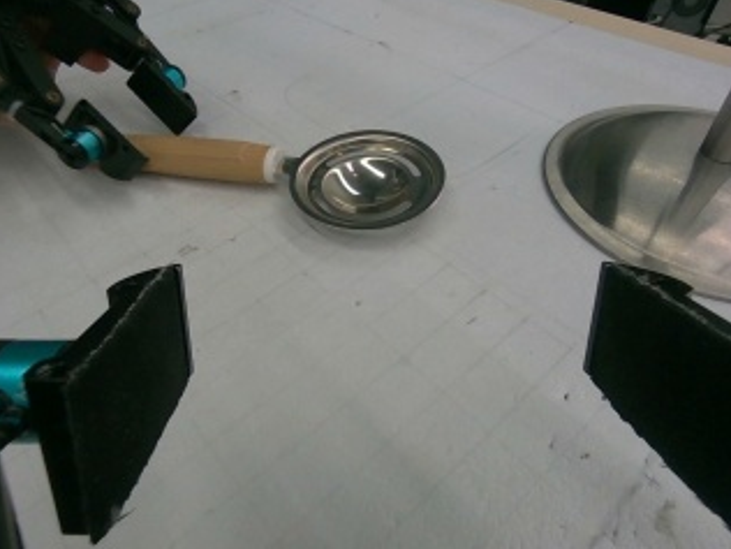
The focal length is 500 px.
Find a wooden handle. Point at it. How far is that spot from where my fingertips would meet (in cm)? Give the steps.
Where the fingertips would meet: at (374, 300), depth ≈ 11.2 cm
Wooden handle: at (190, 158), depth ≈ 25.4 cm
Ahead = object depth − fingertip depth = 25.4 − 11.2 = 14.2 cm
Right of the fingertips ≈ -8.2 cm
Down from the fingertips ≈ -6.3 cm
Total distance = √(ahead² + right² + down²) = √(14.2² + (-8.2)² + (-6.3)²) = 17.6 cm
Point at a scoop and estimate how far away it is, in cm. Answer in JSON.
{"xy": [366, 179], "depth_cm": 24.5}
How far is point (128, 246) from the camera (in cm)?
23.3
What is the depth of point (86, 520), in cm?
6.5
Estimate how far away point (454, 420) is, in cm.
16.6
